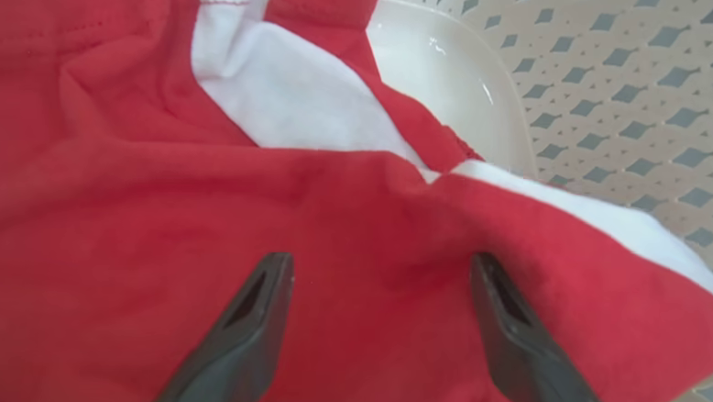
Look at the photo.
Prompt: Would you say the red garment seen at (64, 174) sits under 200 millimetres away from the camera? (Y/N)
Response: Y

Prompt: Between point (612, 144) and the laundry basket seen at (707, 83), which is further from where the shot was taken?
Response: Point (612, 144)

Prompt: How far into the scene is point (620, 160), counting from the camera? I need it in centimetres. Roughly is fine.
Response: 14 centimetres

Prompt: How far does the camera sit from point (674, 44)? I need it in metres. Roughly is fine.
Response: 0.12 metres

